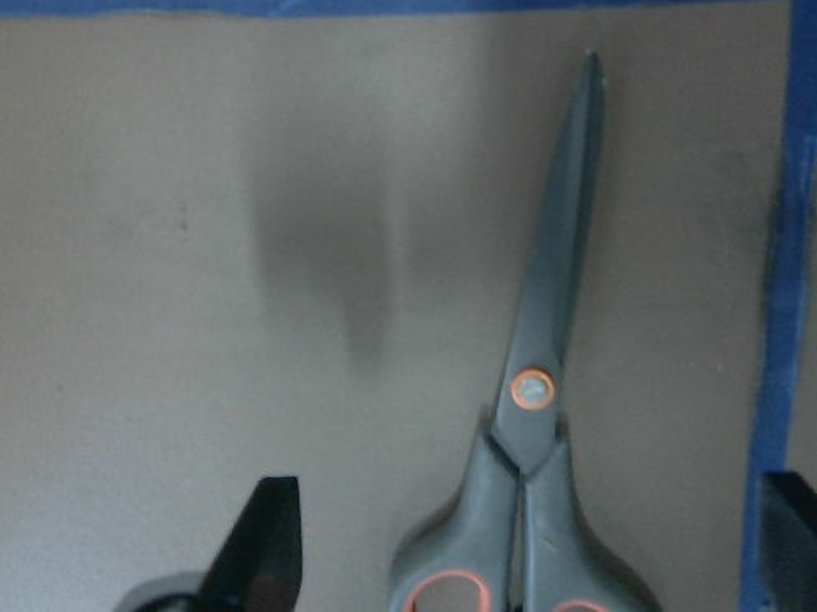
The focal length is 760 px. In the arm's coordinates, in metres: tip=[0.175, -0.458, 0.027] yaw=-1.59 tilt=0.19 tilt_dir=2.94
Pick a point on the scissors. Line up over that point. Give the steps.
Scissors: at (520, 456)
Going straight down, the gripper lands at: (518, 408)
Offset right in the image ≈ 0.000 m
Offset up in the image ≈ -0.015 m
Image right, in the arm's axes = (cos(yaw), sin(yaw)) = (cos(-1.59), sin(-1.59)) = (-0.019, -1.000)
Image up, in the arm's axes = (-sin(yaw), cos(yaw)) = (1.000, -0.019)
Move = offset right × image right + offset up × image up = 0.000 × (-0.019, -1.000) + (-0.015) × (1.000, -0.019) = (-0.015, 0.000) m
Target = tip + move = (0.175, -0.458) + (-0.015, 0.000) = (0.160, -0.458) m
Length of the move = √((-0.015)² + 0.000²) = 0.015 m
Lined up before moving (within 0.02 m)? 0.015 < 0.02, so yes
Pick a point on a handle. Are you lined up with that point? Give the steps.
Handle: at (469, 547)
Going straight down, the gripper lands at: (518, 408)
Offset right in the image ≈ -0.013 m
Offset up in the image ≈ -0.042 m
Image right, in the arm's axes = (cos(yaw), sin(yaw)) = (cos(-1.59), sin(-1.59)) = (-0.019, -1.000)
Image up, in the arm's axes = (-sin(yaw), cos(yaw)) = (1.000, -0.019)
Move = offset right × image right + offset up × image up = -0.013 × (-0.019, -1.000) + (-0.042) × (1.000, -0.019) = (-0.042, 0.014) m
Target = tip + move = (0.175, -0.458) + (-0.042, 0.014) = (0.133, -0.444) m
Length of the move = √((-0.042)² + 0.014²) = 0.044 m
Lined up (within 0.02 m)? 0.044 ≥ 0.02, so no
